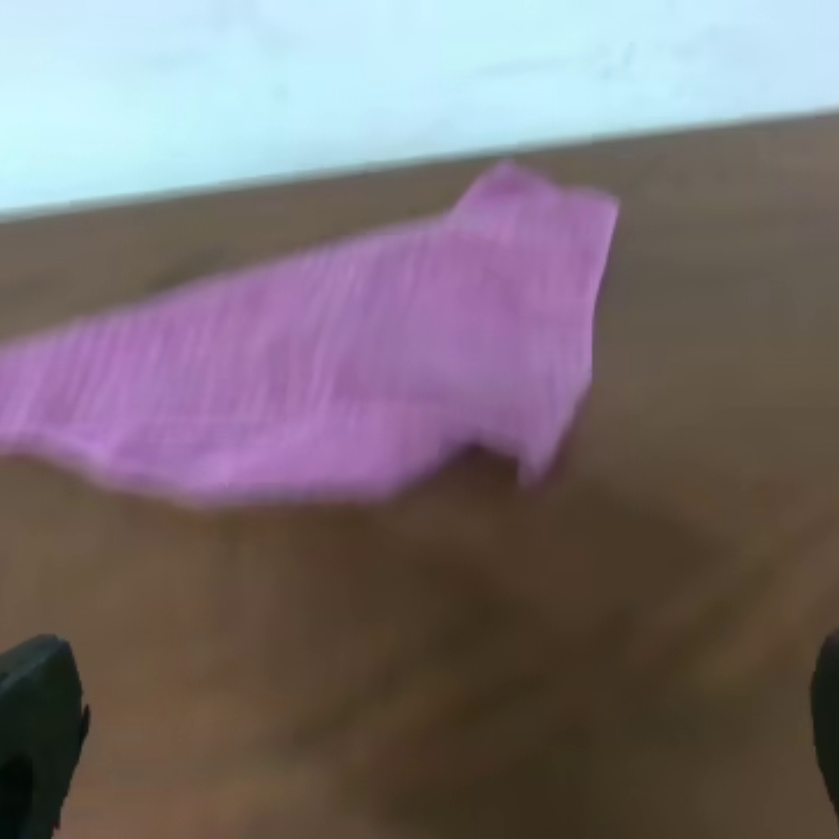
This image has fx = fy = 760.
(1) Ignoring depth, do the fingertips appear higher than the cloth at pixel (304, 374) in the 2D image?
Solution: No
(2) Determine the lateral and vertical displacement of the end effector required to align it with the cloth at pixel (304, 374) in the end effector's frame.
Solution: Left 59 millimetres and down 48 millimetres
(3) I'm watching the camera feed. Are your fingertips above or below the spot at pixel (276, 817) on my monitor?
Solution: Above
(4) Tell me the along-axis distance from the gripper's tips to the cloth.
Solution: 233 millimetres
